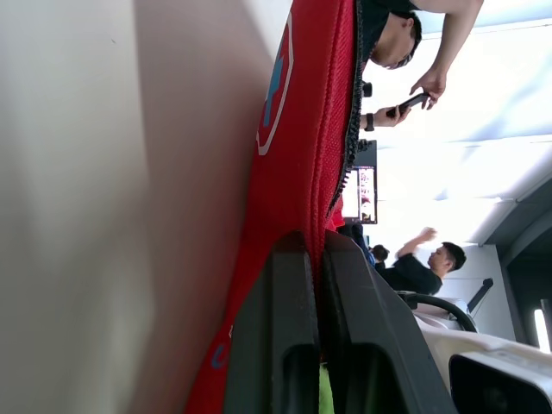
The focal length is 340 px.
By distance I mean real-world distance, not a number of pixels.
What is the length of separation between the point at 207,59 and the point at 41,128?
0.080 m

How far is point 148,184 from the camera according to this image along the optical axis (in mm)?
92

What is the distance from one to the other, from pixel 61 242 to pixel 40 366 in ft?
0.073

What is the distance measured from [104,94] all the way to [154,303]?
0.055 metres

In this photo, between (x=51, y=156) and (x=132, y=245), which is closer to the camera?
(x=51, y=156)

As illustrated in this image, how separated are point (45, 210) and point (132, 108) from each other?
0.037 metres

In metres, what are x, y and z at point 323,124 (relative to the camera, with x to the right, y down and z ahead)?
(0.010, -0.019, 0.078)

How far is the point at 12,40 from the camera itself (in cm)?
5.6

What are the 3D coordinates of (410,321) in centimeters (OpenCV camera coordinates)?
(2.5, 2.1, 6.3)

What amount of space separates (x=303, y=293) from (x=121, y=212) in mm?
48

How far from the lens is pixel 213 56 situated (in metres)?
0.132

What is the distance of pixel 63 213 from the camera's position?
65 mm

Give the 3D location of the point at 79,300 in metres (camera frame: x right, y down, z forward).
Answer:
(-0.040, 0.019, 0.068)

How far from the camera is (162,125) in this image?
99 mm

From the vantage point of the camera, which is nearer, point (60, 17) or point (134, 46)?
point (60, 17)

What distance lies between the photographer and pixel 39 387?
0.060 m

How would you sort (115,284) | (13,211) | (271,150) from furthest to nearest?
(271,150)
(115,284)
(13,211)

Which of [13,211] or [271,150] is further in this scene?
[271,150]

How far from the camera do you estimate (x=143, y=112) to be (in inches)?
3.57

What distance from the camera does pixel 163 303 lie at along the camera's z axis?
0.317 feet

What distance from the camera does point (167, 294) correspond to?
0.325 feet

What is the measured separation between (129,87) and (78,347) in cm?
6.2

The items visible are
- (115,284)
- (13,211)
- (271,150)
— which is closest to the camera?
(13,211)
